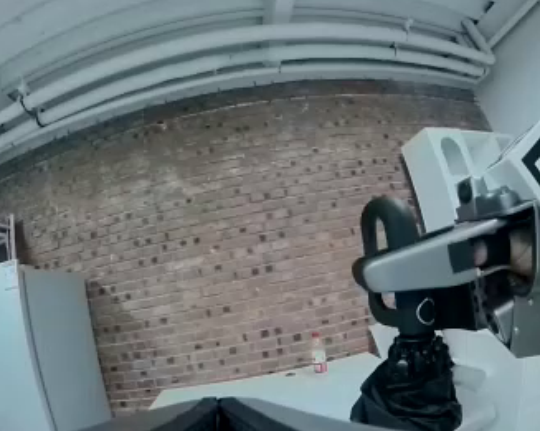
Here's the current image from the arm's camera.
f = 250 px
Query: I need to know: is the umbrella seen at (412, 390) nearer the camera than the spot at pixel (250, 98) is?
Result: Yes.
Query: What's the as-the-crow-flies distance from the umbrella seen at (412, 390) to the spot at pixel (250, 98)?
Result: 183.6 cm.
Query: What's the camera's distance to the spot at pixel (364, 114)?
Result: 182.0 cm.
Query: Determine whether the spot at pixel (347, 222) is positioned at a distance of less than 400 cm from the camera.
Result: Yes.
